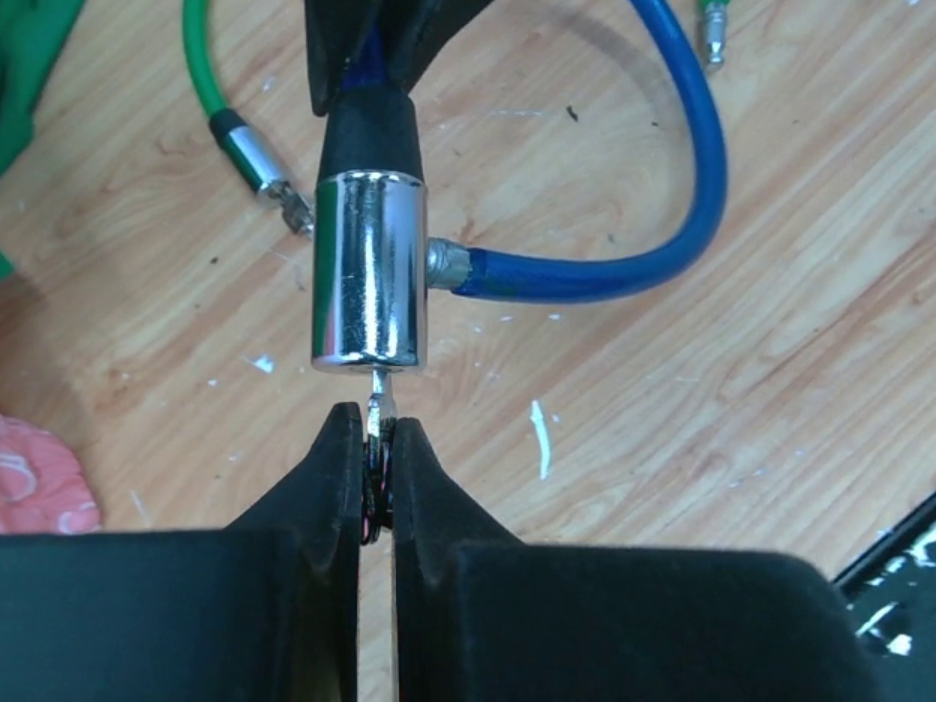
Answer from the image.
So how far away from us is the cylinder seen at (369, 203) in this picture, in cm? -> 12.3 cm
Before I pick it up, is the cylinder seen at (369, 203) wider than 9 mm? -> yep
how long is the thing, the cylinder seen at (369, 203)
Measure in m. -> 0.038 m
